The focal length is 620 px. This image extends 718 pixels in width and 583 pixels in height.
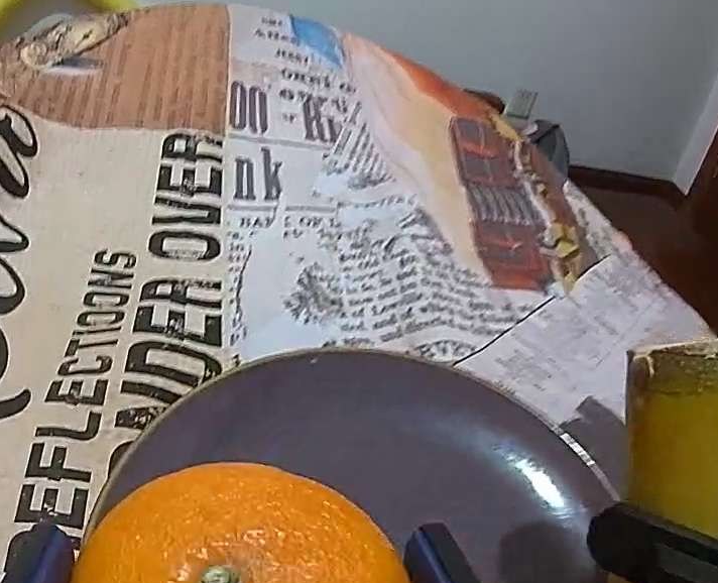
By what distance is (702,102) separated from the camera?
200.0cm

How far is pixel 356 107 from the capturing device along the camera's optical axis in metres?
0.500

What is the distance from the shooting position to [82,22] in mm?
479

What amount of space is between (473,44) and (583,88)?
1.476 ft

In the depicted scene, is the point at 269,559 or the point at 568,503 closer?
the point at 269,559

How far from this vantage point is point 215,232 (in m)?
0.359

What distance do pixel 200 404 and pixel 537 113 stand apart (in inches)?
71.16

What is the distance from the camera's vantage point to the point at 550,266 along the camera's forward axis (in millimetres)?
387

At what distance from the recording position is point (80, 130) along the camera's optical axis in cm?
39.0

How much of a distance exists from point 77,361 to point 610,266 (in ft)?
1.142

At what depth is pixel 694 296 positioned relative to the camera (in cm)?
172.6

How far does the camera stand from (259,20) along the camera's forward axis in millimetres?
548

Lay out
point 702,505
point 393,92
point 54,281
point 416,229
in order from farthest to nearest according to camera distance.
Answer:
point 393,92 > point 416,229 > point 54,281 > point 702,505

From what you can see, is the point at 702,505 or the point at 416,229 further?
the point at 416,229

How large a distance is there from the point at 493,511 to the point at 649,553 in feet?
0.289

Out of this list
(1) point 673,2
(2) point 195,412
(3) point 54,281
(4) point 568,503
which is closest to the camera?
(2) point 195,412

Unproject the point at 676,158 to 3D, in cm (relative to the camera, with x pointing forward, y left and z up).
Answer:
(215.3, -124.3, 53.9)

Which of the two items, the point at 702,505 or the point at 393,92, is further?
the point at 393,92

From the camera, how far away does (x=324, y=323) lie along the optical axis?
0.303 m

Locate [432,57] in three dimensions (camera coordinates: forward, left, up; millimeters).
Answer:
(1555, -209, 615)

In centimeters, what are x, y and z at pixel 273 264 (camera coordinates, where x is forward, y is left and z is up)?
(33.8, 4.6, 1.5)

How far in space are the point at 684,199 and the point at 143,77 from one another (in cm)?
225.1

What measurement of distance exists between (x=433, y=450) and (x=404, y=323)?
90 millimetres
